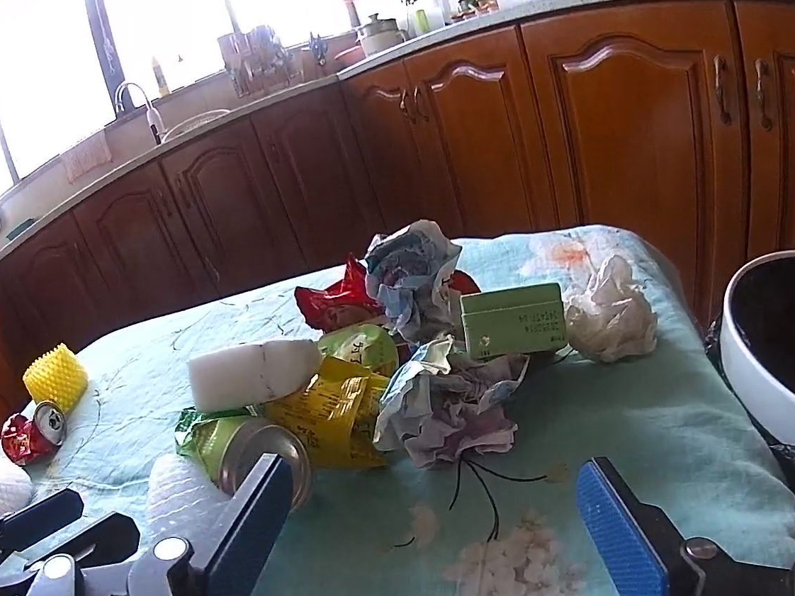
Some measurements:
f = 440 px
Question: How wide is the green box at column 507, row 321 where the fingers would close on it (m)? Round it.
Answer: 0.03 m

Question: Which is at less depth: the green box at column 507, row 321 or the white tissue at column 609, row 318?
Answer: the green box

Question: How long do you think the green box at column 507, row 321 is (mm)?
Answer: 44 mm

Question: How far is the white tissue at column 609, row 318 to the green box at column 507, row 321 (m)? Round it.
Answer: 0.08 m

